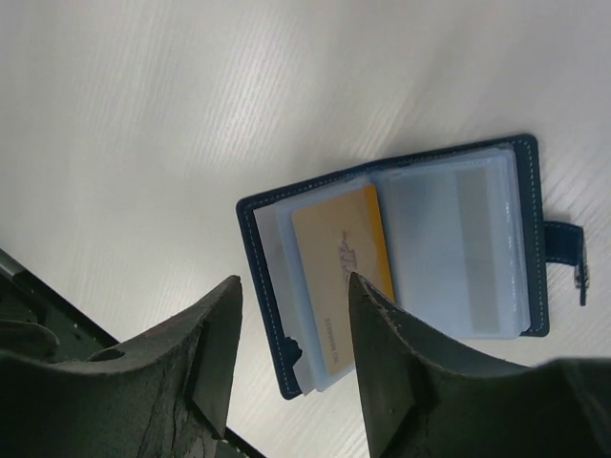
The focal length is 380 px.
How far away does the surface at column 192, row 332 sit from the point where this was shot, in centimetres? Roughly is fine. The surface at column 192, row 332 sits about 9 centimetres away.
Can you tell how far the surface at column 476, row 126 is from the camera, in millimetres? Depth: 180 millimetres.
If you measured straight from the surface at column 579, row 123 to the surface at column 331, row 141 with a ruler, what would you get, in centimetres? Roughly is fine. Roughly 12 centimetres.
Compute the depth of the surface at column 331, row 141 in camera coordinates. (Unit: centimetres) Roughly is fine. I'd say 21 centimetres.
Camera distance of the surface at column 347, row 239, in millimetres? It's about 188 millimetres away.
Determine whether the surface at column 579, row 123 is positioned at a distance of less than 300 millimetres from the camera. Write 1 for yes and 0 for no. 1
